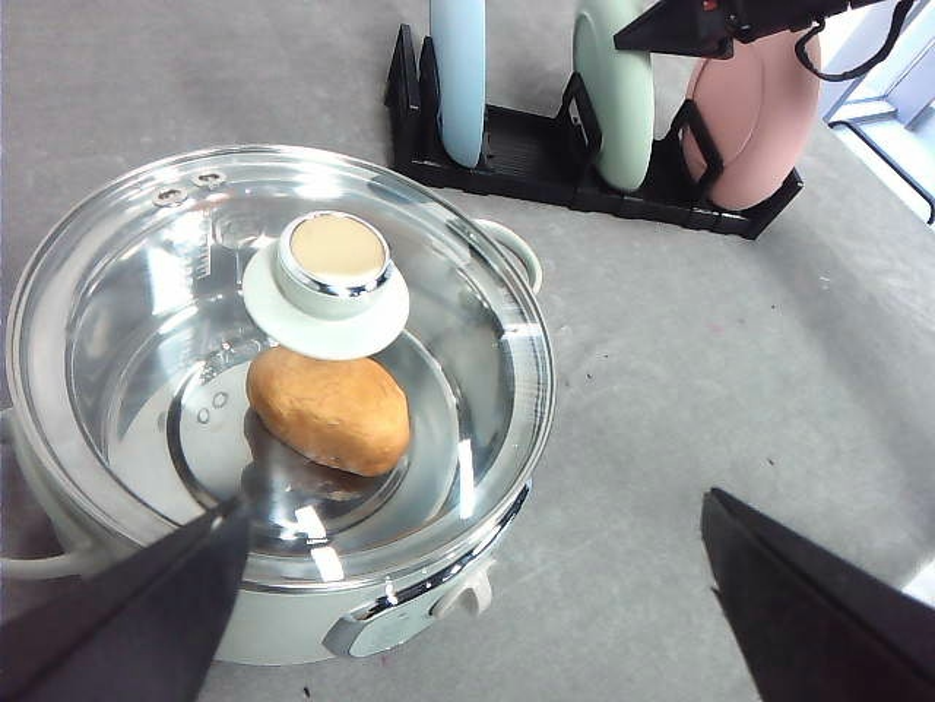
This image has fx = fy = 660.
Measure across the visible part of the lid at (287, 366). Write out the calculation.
Actual size ≈ 23.9 cm
Edge pixels: (25, 271), (536, 456)
Apparent size = √((536 − 25)² + (456 − 271)²) = 543 px
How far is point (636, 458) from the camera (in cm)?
51.1
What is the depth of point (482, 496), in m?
0.301
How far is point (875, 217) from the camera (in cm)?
85.9
